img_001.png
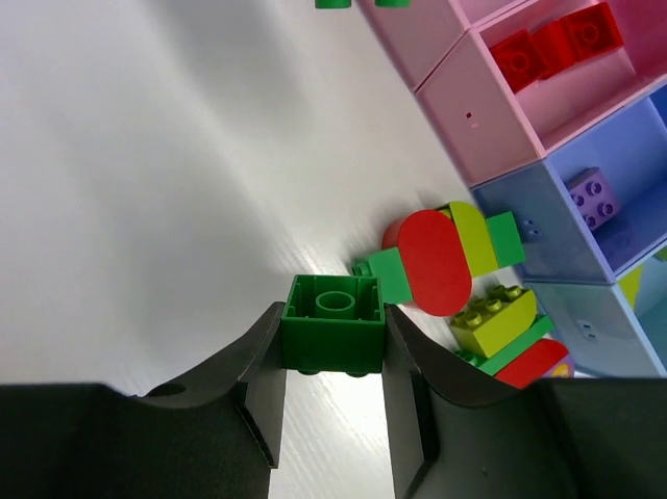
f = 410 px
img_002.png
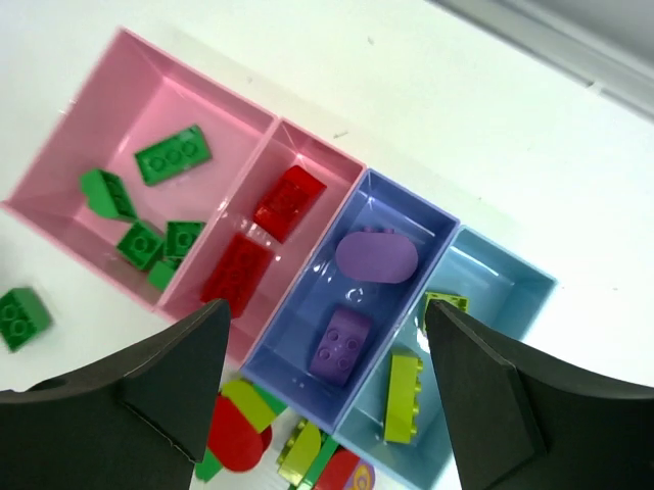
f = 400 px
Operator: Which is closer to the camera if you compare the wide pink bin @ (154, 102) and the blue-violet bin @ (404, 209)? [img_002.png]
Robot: The blue-violet bin.
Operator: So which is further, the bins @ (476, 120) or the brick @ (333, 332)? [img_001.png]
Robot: The bins.
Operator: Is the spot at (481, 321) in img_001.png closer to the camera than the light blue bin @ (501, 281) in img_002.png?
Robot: Yep.
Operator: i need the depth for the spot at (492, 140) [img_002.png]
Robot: 0.348m.
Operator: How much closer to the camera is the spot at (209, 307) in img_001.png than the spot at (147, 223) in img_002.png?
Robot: 0.124m.
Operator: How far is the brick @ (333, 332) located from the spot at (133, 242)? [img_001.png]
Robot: 0.161m.
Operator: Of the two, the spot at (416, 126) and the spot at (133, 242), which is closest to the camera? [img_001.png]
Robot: The spot at (133, 242).
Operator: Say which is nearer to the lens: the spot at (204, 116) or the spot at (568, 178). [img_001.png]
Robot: The spot at (204, 116).
